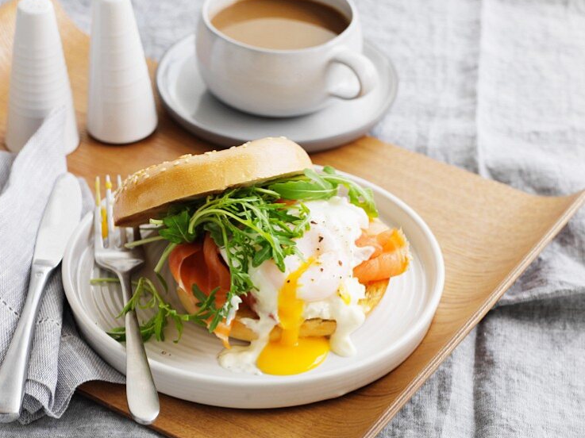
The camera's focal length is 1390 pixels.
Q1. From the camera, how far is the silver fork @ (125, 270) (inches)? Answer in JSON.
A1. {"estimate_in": 30.8}

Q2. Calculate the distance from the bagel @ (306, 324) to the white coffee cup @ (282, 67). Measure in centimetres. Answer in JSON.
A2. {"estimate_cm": 22.8}

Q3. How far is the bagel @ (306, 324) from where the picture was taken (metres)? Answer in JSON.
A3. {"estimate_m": 0.739}

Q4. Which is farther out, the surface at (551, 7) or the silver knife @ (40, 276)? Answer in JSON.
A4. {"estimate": "surface at (551, 7)"}

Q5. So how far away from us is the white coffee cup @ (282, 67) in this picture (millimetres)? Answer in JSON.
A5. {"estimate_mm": 890}

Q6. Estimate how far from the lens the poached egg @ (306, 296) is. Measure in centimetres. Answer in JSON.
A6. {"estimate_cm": 72.6}

